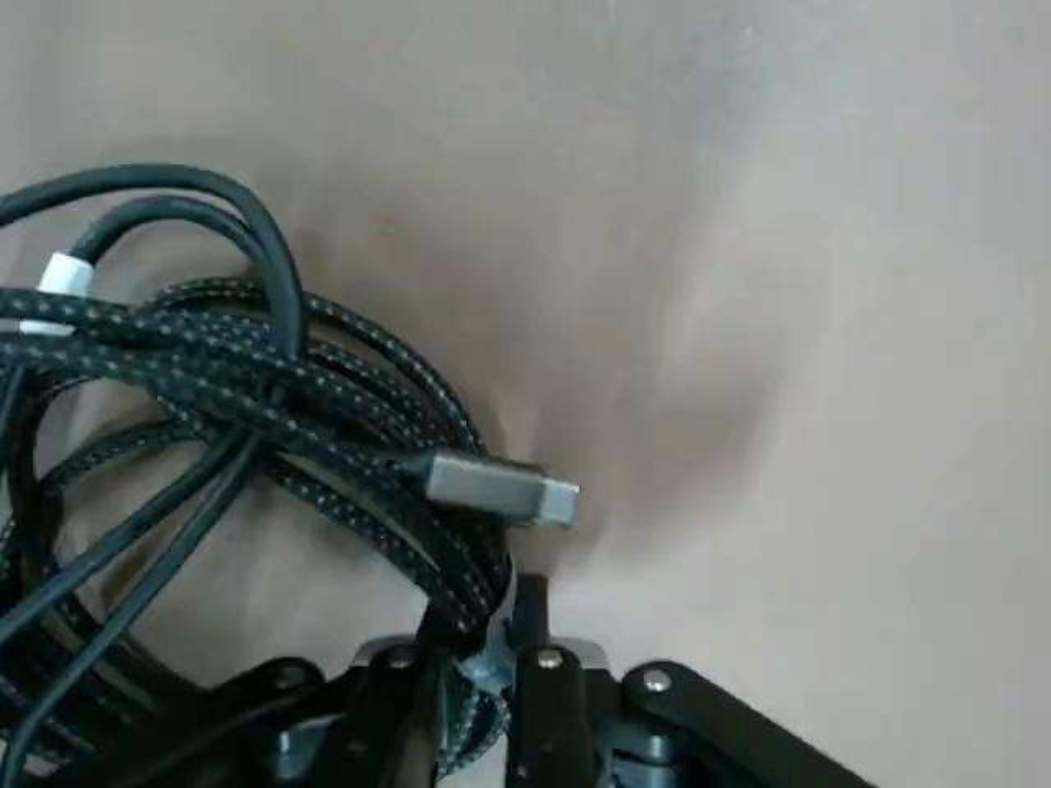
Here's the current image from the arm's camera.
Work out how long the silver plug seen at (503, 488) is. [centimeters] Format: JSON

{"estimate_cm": 2.8}

